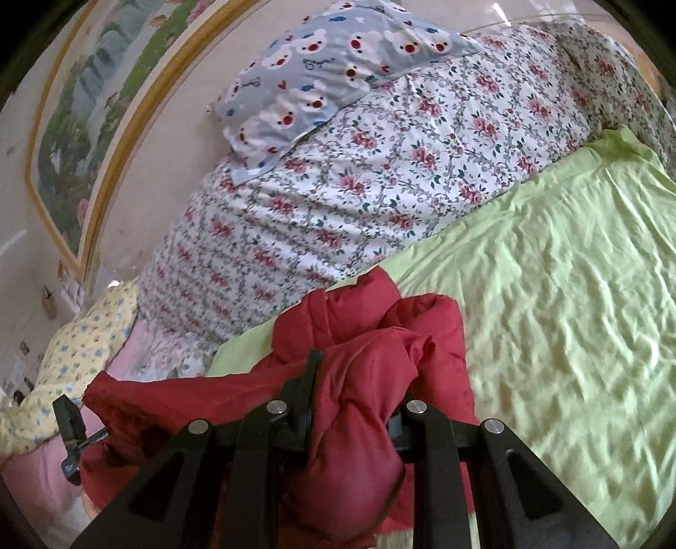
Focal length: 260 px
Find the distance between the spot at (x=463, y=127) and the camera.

37.5 centimetres

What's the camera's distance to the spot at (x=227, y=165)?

47.5 centimetres

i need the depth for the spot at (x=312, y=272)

53.6 centimetres

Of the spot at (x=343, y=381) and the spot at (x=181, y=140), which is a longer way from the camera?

the spot at (x=181, y=140)

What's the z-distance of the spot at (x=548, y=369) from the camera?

19.4 centimetres

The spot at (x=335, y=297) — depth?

41.9 centimetres

